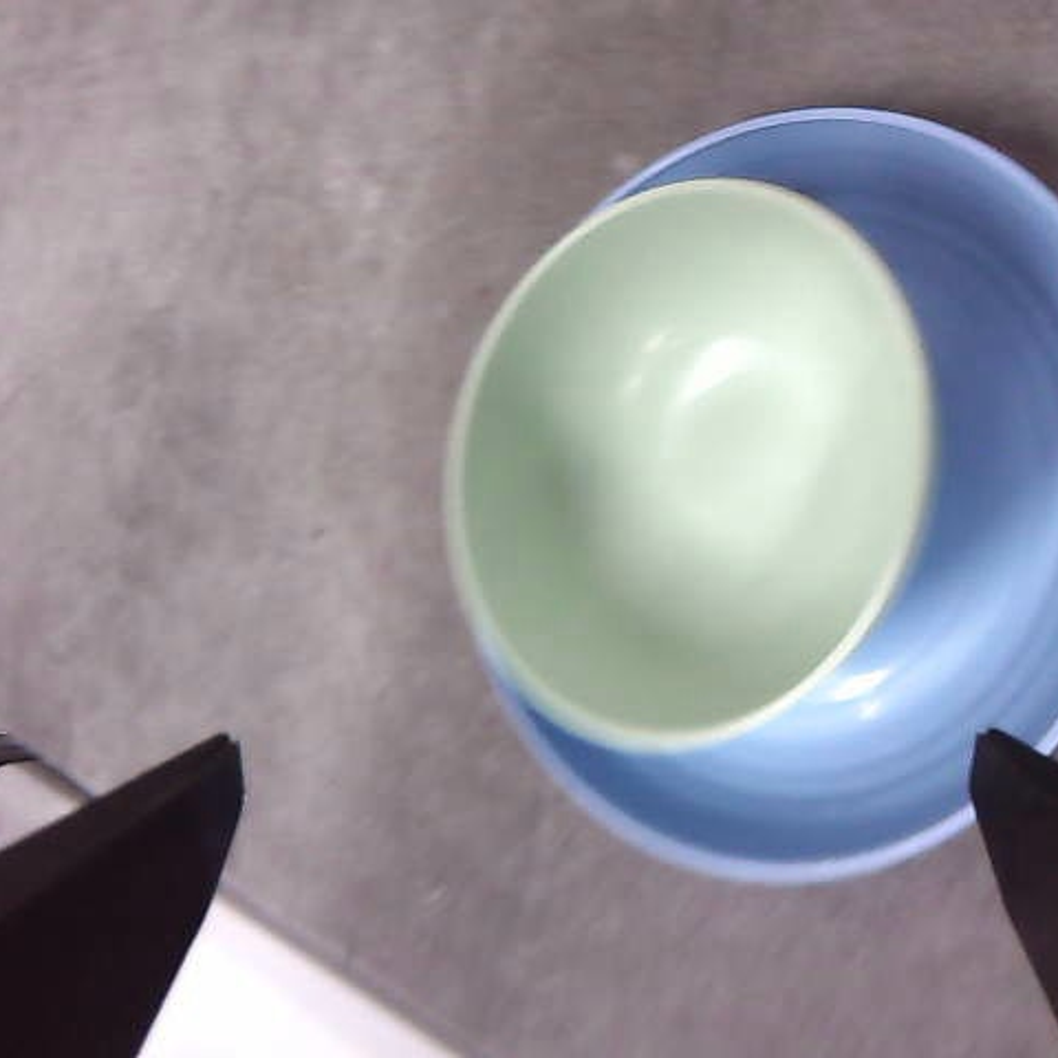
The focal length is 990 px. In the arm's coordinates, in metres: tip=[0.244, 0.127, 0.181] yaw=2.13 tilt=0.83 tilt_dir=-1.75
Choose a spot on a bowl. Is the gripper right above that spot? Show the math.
Bowl: at (688, 459)
Spot straight below the gripper: (1013, 728)
Offset right in the image ≈ -0.085 m
Offset up in the image ≈ 0.076 m
Image right, in the arm's axes = (cos(yaw), sin(yaw)) = (cos(2.13), sin(2.13)) = (-0.531, 0.848)
Image up, in the arm's axes = (-sin(yaw), cos(yaw)) = (-0.848, -0.531)
Move = offset right × image right + offset up × image up = -0.085 × (-0.531, 0.848) + 0.076 × (-0.848, -0.531) = (-0.019, -0.112) m
Target = tip + move = (0.244, 0.127) + (-0.019, -0.112) = (0.225, 0.015) m
Length of the move = √((-0.019)² + (-0.112)²) = 0.114 m
Lined up (within 0.02 m)? 0.114 ≥ 0.02, so no
